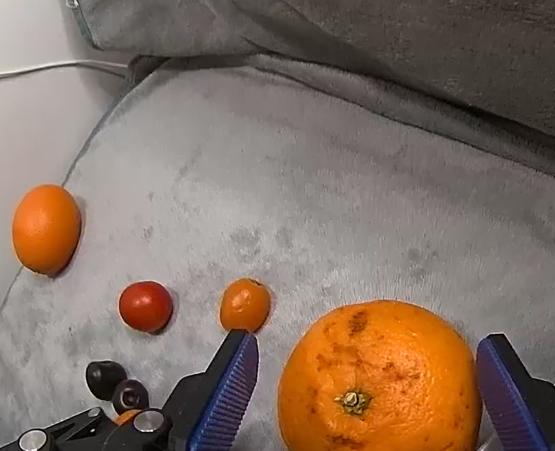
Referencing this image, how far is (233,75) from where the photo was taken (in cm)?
30.9

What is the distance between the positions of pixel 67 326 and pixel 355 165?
0.250 m

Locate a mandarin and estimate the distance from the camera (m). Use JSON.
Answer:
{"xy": [45, 228], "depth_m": 0.308}

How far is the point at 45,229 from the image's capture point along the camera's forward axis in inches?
12.12

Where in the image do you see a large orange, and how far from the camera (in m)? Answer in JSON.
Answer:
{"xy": [379, 402], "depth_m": 0.110}

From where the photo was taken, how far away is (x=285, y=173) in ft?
0.779

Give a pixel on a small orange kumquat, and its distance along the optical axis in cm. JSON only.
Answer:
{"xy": [245, 304], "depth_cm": 19.7}

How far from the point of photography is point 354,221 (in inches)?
7.92

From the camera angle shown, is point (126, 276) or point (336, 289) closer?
point (336, 289)

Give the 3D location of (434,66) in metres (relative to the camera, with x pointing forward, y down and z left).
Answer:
(0.152, -0.065, -0.061)

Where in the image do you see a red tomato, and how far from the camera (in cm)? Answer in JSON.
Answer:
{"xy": [144, 306], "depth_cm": 22.9}

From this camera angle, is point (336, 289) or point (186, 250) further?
point (186, 250)

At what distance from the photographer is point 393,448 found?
0.104m

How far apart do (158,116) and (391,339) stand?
0.950 feet

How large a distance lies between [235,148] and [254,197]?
0.145ft

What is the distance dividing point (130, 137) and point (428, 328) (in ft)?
1.025

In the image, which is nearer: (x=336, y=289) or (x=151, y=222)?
(x=336, y=289)

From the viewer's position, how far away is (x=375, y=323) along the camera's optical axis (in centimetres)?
12.4

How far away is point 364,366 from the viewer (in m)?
0.117

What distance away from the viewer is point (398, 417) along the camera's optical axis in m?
0.106

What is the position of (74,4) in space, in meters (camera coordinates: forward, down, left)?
(0.290, -0.182, 0.181)
